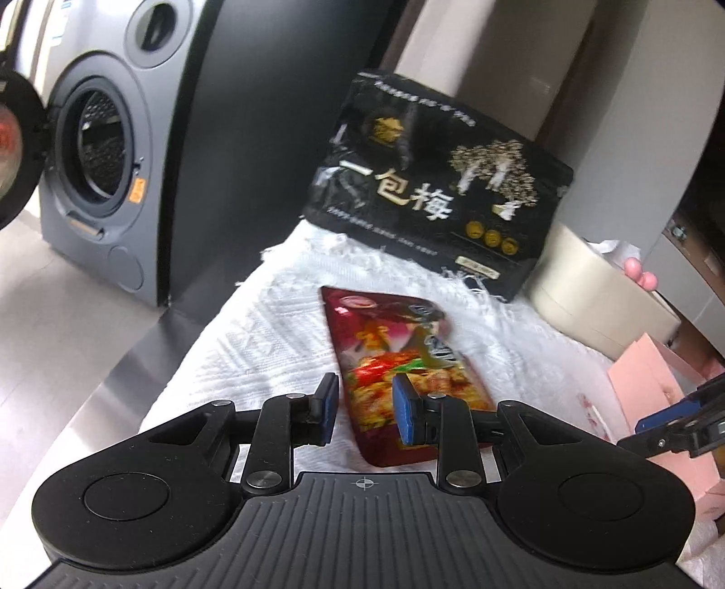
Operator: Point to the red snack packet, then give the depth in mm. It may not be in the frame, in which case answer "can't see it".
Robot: (399, 363), 182 millimetres
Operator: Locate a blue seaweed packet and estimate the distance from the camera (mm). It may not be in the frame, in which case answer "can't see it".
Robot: can't see it
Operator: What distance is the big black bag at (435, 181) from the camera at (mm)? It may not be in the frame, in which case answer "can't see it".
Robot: About 294 millimetres.
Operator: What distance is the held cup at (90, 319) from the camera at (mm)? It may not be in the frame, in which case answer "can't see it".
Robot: can't see it
